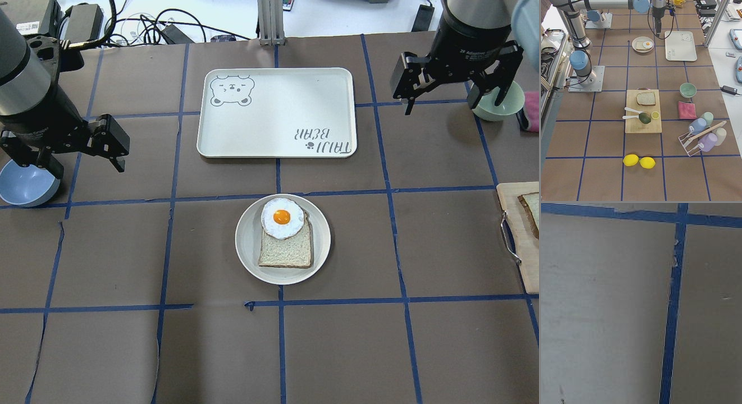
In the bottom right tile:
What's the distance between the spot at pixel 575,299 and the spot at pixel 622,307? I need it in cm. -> 4.6 cm
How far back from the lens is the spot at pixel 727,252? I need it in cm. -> 42.8 cm
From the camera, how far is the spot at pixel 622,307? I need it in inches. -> 17.1 in
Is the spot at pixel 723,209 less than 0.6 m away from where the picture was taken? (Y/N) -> Y
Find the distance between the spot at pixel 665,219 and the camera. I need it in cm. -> 42.1 cm
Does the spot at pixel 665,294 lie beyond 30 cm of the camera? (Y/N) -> Y
